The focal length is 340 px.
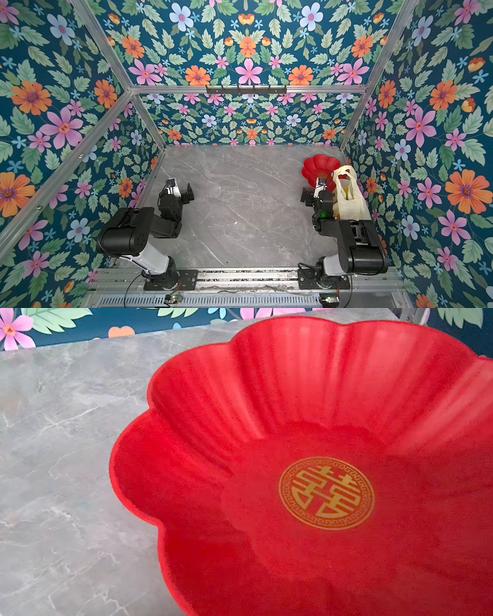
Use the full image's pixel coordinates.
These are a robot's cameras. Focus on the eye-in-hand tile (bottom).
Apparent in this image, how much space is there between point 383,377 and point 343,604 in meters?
0.160

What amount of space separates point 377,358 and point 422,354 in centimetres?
2.7

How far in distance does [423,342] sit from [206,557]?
0.201m

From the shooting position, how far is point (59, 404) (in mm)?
299

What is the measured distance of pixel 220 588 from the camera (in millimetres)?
165

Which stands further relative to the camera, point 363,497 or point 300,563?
point 363,497

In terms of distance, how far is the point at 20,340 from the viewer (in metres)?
0.396

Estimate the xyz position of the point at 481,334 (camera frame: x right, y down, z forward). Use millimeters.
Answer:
(221, -111, 390)

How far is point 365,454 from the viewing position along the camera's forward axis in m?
0.258

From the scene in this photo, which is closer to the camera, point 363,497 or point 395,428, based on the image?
point 363,497

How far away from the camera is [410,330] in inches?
10.57

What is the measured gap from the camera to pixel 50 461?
9.76 inches

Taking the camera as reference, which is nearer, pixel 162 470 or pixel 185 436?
pixel 162 470

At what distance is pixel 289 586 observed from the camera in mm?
184

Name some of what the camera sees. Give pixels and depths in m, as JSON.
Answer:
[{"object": "red flower-shaped plastic plate", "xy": [313, 371], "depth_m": 0.281}]

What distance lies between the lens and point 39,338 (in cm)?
40.1

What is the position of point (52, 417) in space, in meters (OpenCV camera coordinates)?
(-0.171, -0.037, 0.285)

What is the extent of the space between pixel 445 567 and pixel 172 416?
17.6cm
